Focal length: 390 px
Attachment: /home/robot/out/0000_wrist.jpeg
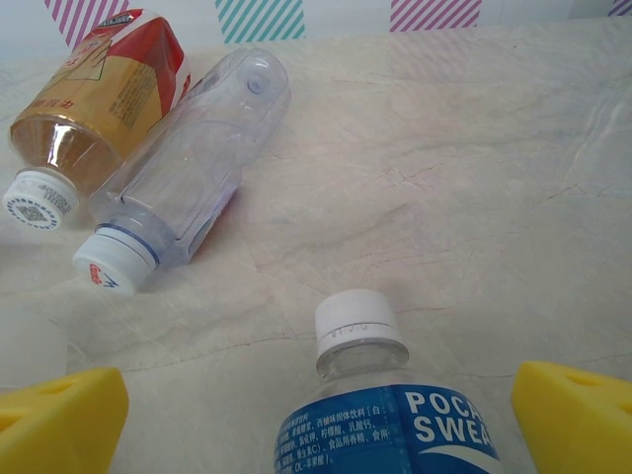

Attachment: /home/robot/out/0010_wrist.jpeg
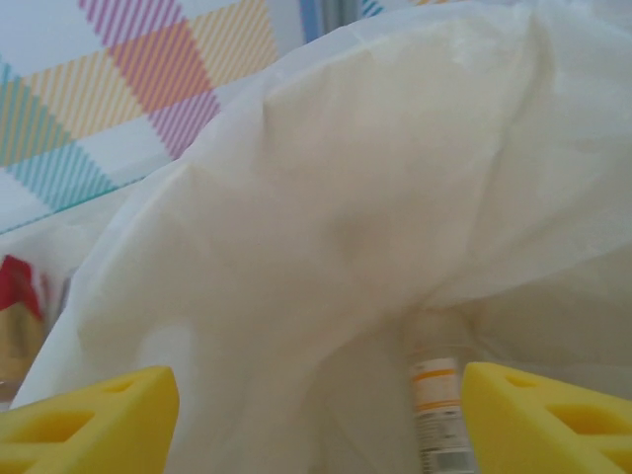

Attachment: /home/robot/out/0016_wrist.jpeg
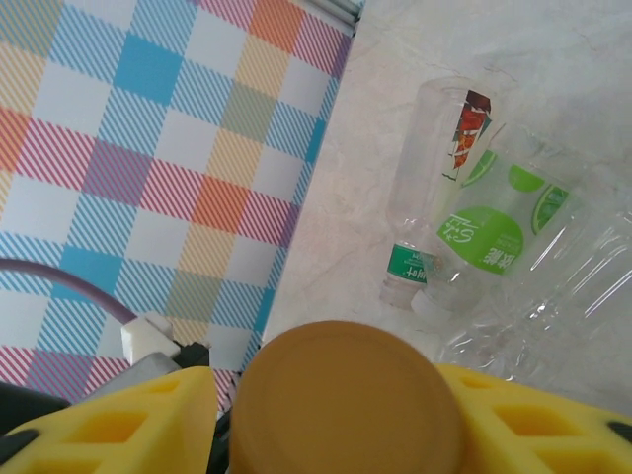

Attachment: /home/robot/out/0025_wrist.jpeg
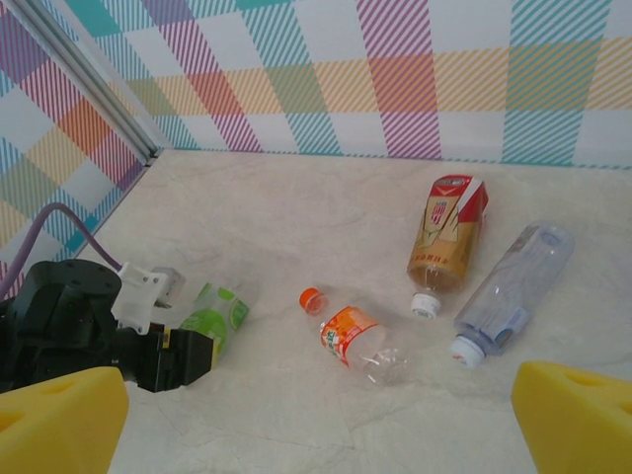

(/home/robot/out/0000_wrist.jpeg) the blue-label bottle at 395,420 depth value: 9.7 centimetres
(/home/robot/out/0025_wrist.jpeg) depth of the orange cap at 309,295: 48.6 centimetres
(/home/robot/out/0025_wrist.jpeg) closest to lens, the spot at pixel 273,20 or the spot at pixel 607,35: The spot at pixel 607,35
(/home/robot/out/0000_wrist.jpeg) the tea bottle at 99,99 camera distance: 22.6 centimetres
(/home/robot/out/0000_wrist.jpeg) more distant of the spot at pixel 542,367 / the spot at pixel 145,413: The spot at pixel 145,413
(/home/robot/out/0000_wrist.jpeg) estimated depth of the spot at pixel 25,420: 6.7 centimetres
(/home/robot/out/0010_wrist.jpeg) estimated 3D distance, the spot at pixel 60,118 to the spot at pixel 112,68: 8.5 centimetres
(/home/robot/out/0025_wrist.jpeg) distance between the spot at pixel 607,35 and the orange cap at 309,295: 42.7 centimetres
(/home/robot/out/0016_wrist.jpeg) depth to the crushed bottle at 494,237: 26.3 centimetres
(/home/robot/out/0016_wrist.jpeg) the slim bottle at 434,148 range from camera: 32.4 centimetres
